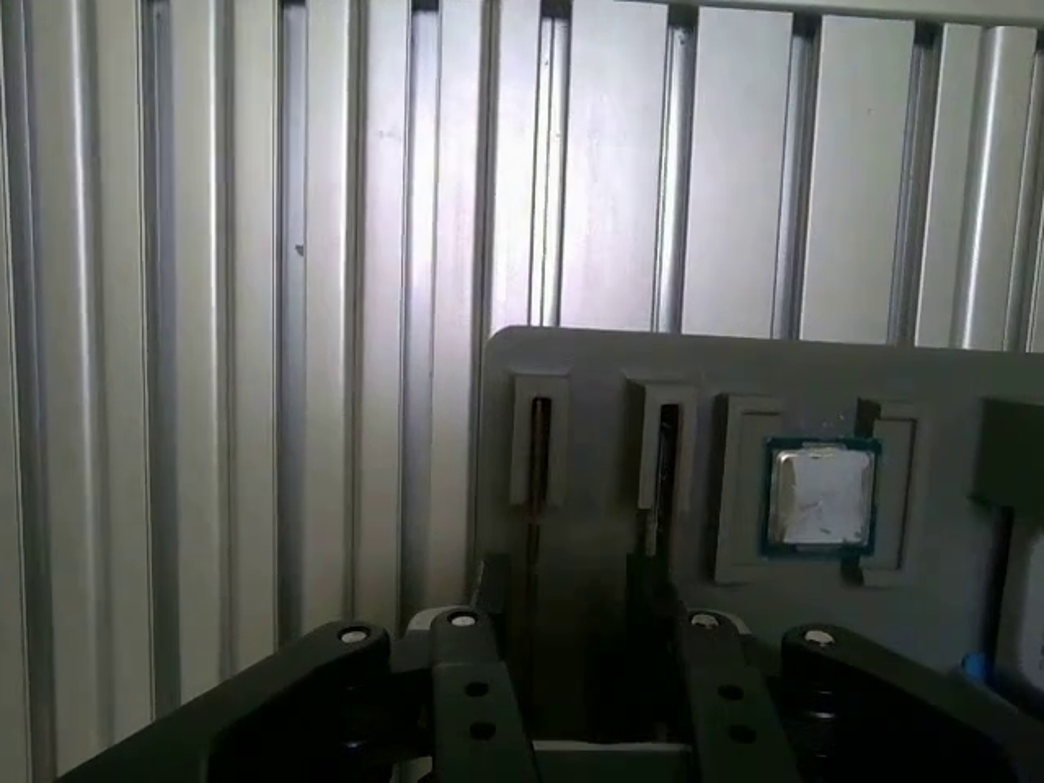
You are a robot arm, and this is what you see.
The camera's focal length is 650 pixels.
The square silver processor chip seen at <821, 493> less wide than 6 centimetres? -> Yes.
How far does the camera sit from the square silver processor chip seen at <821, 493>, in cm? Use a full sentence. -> The distance from the camera to the square silver processor chip seen at <821, 493> is 19.3 centimetres.
